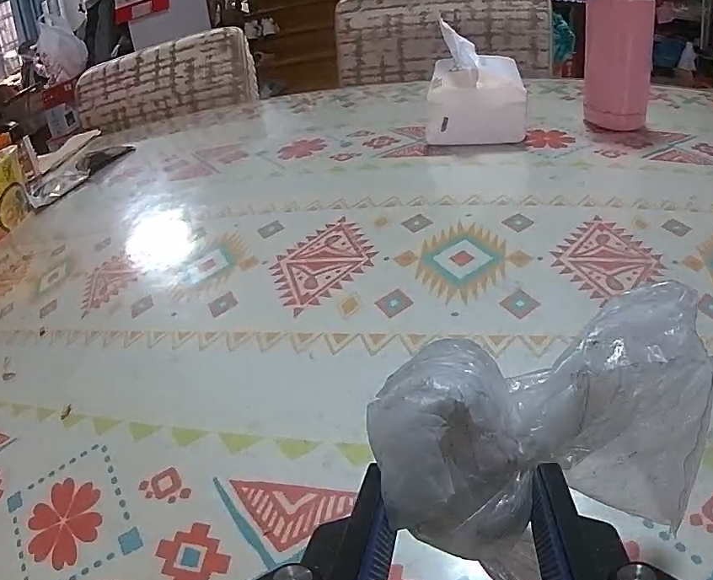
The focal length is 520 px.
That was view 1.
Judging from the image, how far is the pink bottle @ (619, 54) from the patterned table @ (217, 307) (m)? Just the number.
0.419
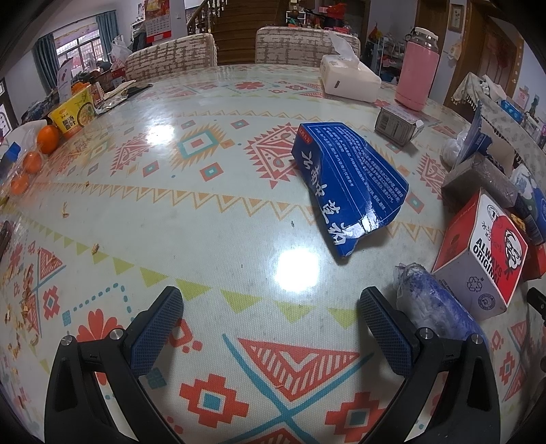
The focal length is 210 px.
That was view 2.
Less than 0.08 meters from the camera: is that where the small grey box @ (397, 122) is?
no
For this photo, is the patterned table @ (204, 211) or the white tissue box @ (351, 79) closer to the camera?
patterned table
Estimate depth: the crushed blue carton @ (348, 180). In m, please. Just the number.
0.137
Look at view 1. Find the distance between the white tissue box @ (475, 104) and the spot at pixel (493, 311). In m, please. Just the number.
0.243
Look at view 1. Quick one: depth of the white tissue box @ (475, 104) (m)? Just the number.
0.438
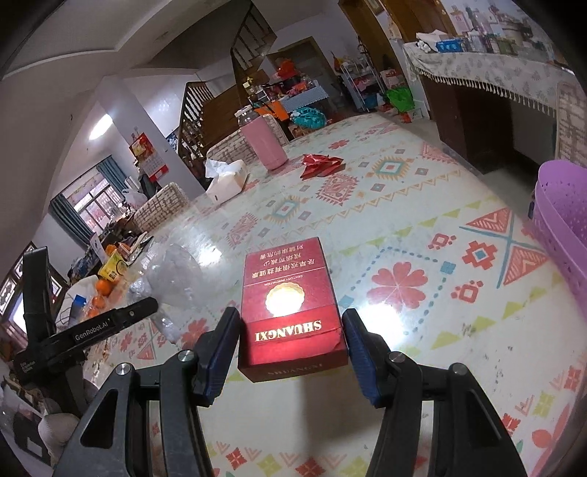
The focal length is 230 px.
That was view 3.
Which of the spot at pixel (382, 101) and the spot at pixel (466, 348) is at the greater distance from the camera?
spot at pixel (382, 101)
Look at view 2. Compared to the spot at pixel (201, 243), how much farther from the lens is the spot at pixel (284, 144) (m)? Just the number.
0.064
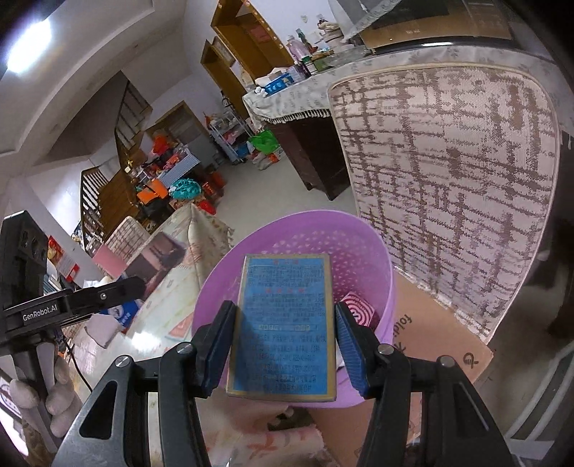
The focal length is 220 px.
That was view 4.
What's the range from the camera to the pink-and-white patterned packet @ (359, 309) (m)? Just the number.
0.297
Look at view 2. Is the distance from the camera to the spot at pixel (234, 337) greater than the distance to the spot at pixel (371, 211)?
no
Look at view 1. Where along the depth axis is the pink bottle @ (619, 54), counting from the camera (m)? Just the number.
0.416
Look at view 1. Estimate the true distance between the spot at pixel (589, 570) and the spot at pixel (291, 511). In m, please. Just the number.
0.155
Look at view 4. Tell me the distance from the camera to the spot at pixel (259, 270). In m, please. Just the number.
0.126
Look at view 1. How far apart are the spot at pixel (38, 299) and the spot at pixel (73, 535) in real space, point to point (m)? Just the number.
0.267
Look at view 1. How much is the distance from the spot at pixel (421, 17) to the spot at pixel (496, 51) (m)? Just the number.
0.156
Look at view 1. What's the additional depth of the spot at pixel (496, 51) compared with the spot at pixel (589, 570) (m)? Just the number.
0.806
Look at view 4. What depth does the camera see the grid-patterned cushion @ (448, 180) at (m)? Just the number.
0.238
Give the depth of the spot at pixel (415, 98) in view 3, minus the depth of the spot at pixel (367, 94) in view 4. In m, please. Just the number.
1.764
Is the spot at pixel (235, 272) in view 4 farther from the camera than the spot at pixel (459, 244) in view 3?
yes
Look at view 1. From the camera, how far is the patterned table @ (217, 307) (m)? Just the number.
0.331
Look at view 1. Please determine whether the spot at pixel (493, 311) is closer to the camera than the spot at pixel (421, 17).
yes
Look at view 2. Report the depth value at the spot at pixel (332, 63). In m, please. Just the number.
0.259
